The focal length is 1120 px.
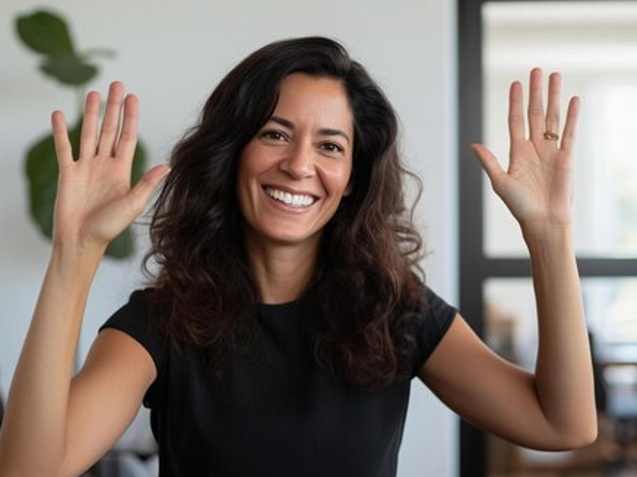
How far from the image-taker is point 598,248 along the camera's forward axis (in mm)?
4180

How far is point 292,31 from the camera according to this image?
13.3 feet

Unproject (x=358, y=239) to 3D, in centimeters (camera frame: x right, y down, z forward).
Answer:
(6, 0, 178)

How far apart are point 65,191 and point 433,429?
279cm

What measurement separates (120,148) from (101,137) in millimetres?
29

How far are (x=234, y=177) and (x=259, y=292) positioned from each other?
7.2 inches

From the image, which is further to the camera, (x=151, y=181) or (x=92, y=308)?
(x=92, y=308)

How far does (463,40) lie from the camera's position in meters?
4.15

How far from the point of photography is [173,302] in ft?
5.41

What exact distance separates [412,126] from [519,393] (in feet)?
8.05

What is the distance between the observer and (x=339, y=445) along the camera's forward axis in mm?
1617

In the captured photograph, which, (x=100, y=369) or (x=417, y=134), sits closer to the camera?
(x=100, y=369)

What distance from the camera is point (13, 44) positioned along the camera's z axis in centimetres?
413

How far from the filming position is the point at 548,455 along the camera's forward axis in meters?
4.24

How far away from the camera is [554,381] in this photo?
159 centimetres

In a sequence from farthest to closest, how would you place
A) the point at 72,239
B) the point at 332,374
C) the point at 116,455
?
1. the point at 116,455
2. the point at 332,374
3. the point at 72,239

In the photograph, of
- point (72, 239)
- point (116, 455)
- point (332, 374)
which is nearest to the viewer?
point (72, 239)

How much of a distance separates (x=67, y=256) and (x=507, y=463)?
315 centimetres

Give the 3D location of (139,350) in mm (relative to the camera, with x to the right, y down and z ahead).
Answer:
(-251, 158, 1584)

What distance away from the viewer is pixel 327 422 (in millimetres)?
1628

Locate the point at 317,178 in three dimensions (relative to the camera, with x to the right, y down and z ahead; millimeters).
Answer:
(-1, -89, 1672)

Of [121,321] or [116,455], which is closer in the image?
[121,321]

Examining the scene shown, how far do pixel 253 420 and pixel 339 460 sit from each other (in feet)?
0.45
